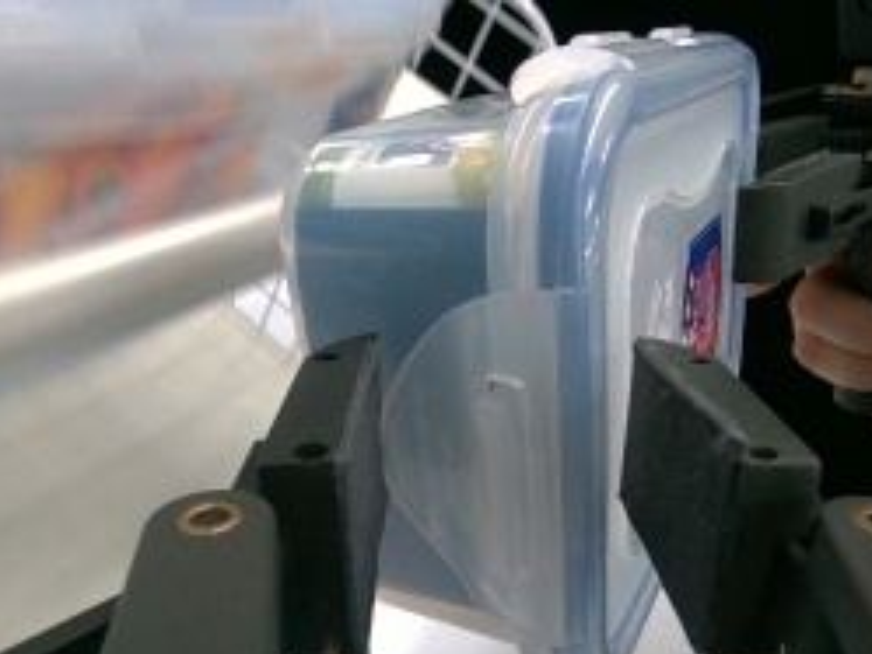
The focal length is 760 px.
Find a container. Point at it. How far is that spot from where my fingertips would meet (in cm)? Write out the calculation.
Where the fingertips would meet: pixel (523, 433), depth ≈ 11.2 cm
Container: pixel (509, 218), depth ≈ 10.9 cm
Ahead = object depth − fingertip depth = 10.9 − 11.2 = -0.3 cm
Right of the fingertips ≈ -0.2 cm
Down from the fingertips ≈ -3.1 cm
Straight-line distance = √(ahead² + right² + down²) = √((-0.3)² + (-0.2)² + (-3.1)²) = 3.1 cm
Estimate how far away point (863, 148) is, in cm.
22.5
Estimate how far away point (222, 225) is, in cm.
19.6
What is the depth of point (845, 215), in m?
0.181
